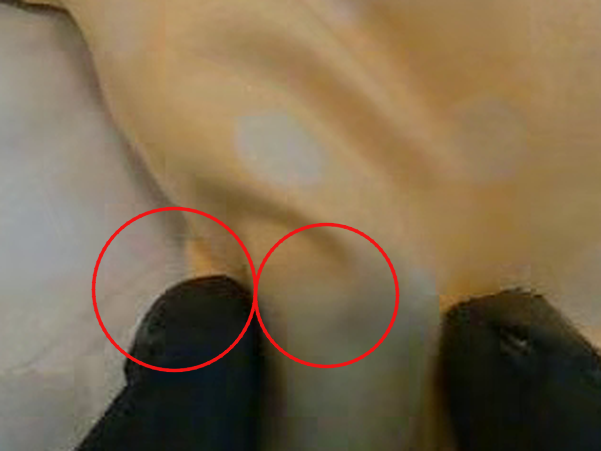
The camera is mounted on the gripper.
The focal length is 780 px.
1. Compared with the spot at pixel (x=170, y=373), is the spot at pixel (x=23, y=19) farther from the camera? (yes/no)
yes
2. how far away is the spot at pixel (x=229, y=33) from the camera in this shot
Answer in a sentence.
In this image, the depth of the spot at pixel (x=229, y=33) is roughly 3.4 inches.
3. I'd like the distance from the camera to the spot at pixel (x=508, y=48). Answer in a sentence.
The camera depth at the spot at pixel (x=508, y=48) is 3.5 inches.
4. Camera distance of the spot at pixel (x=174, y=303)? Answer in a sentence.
The distance from the camera to the spot at pixel (x=174, y=303) comes out to 3.4 inches.
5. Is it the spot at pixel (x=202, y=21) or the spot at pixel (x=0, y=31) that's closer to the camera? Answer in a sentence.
Of the spot at pixel (x=202, y=21) and the spot at pixel (x=0, y=31), the shallower in depth is the spot at pixel (x=202, y=21).
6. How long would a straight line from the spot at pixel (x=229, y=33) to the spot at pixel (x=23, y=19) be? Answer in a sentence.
From the spot at pixel (x=229, y=33) to the spot at pixel (x=23, y=19) it is 2.8 inches.
